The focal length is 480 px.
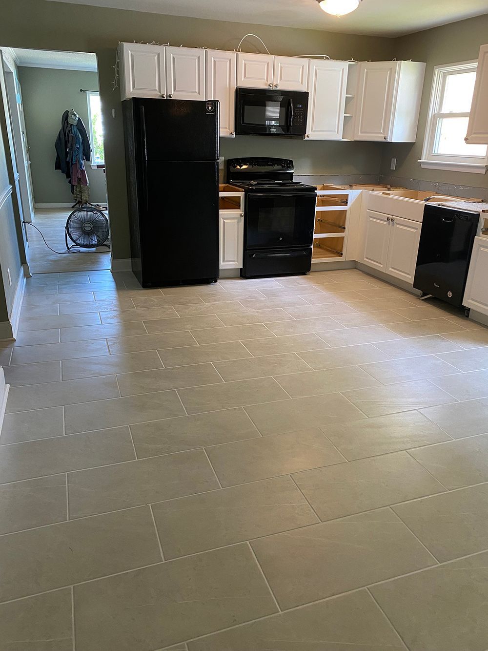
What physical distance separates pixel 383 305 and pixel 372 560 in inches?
116

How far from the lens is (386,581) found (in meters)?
1.57

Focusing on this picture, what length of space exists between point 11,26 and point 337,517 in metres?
4.78

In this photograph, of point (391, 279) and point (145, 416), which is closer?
point (145, 416)

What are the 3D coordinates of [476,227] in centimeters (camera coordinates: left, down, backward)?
(-180, -76, -375)

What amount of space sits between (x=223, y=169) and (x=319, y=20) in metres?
1.66

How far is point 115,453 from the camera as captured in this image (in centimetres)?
218

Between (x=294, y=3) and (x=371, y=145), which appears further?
(x=371, y=145)

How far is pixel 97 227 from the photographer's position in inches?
236

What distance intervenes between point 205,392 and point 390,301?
239 centimetres

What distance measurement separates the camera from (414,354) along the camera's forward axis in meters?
3.30

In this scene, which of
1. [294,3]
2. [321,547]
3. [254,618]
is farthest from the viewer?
[294,3]

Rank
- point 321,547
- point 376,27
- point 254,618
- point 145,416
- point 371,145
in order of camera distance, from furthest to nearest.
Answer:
1. point 371,145
2. point 376,27
3. point 145,416
4. point 321,547
5. point 254,618

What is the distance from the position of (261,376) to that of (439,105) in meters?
3.76

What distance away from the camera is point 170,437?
2312mm

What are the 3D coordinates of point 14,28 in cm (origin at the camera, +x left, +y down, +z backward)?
(202, -262, -426)

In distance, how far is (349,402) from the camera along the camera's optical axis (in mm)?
2680

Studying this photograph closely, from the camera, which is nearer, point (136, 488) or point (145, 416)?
point (136, 488)

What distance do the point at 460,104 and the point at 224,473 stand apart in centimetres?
446

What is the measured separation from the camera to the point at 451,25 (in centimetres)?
464

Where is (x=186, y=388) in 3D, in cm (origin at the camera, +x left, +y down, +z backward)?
(33, 36, -278)

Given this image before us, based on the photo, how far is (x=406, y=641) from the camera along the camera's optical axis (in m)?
1.38

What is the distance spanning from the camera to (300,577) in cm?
158
